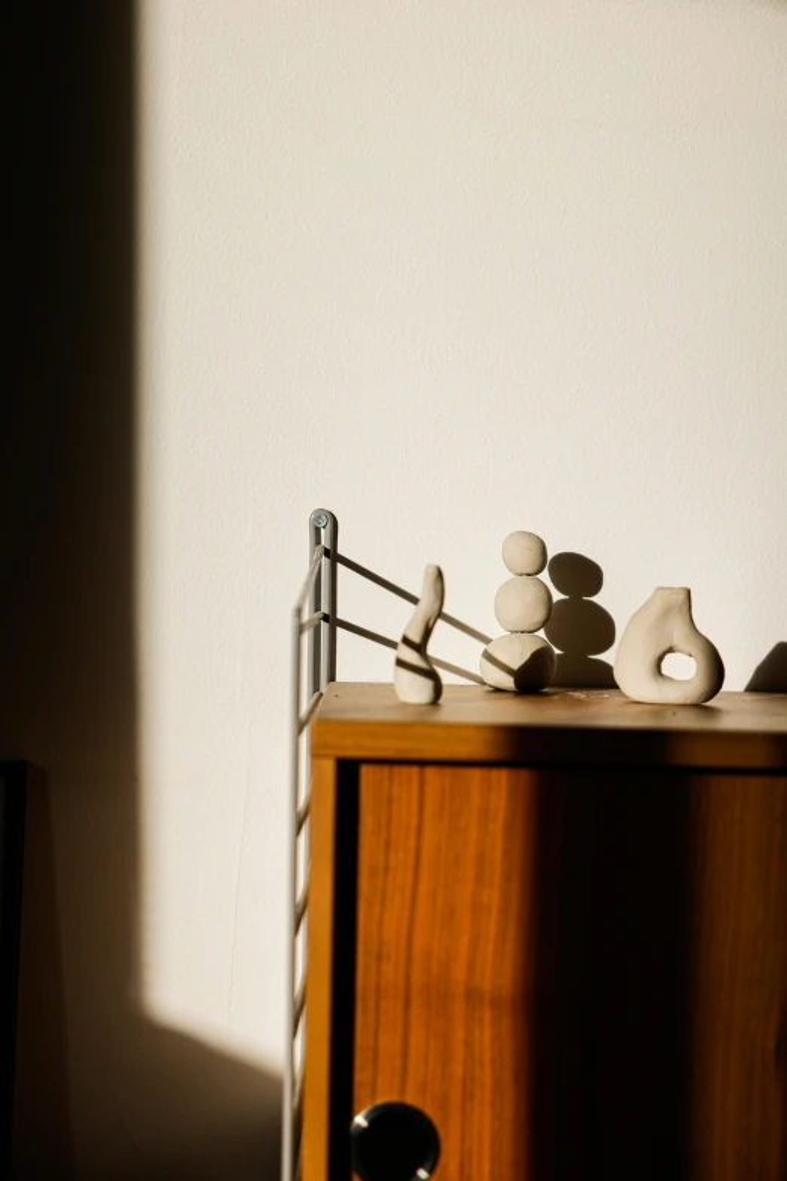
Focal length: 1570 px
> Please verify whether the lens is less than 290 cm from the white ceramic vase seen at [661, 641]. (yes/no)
yes
